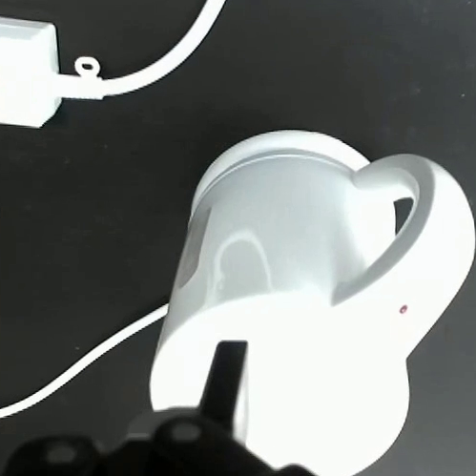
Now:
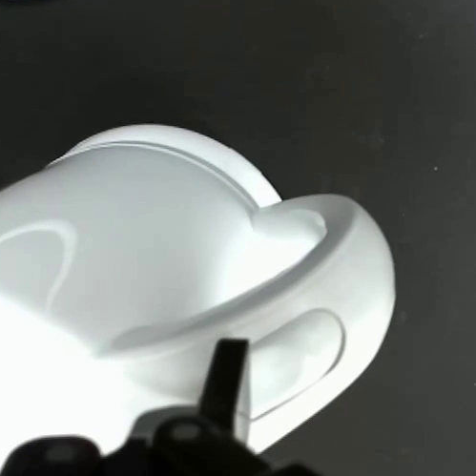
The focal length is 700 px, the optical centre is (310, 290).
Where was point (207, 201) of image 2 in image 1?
[319, 181]
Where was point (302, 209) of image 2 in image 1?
[389, 167]
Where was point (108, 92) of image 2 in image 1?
[219, 124]
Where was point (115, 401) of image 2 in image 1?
[346, 325]
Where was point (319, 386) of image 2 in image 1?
[448, 281]
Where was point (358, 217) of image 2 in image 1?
[433, 172]
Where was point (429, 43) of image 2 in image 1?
[431, 12]
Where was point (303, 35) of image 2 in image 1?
[341, 39]
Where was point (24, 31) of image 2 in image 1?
[150, 104]
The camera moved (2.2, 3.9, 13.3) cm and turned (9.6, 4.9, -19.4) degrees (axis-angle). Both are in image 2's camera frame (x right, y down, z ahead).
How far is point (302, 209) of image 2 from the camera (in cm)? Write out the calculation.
Match in image 1: (389, 167)
Lens distortion: small
With the camera's turn undone = (389, 167) rotated by (-9.6, -4.9, 19.4) degrees = (345, 306)
Disparity in y = 306 - 209 = 97 px
Pixels from centre = 306 - 290 = 16 px
Depth = (focal length × move down - pixels from centre × move ahead) / disparity = (700 × 3.9 - 16 × 13.3) / 97 = (2730 - 212.8) / 97 = 2517.2 / 97 = 26.0 cm
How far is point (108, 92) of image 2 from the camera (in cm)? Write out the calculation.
Match in image 1: (219, 124)
Lens distortion: small
With the camera's turn undone = (219, 124) rotated by (-9.6, -4.9, 19.4) degrees = (202, 211)
Disparity in y = 211 - 92 = 119 px
Pixels from centre = 211 - 290 = -79 px
Depth = (focal length × move down - pixels from centre × move ahead) / disparity = (700 × 3.9 - (-79) × 13.3) / 119 = (2730 - (-1050.7)) / 119 = 3780.7 / 119 = 31.8 cm
